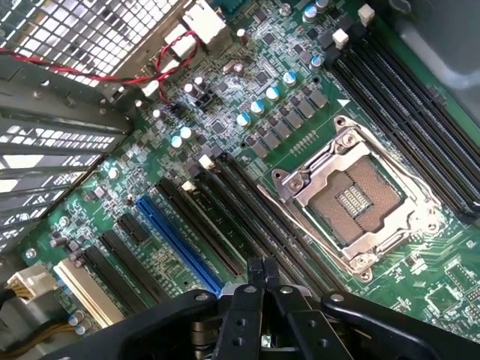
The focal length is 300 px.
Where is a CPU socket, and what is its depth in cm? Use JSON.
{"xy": [358, 196], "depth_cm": 20.0}
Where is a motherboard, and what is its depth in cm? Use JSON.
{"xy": [300, 105], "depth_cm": 19.6}
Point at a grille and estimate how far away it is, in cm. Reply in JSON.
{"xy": [90, 30], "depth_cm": 14.2}
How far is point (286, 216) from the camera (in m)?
0.197
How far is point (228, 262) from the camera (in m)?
0.207
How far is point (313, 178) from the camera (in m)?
0.196
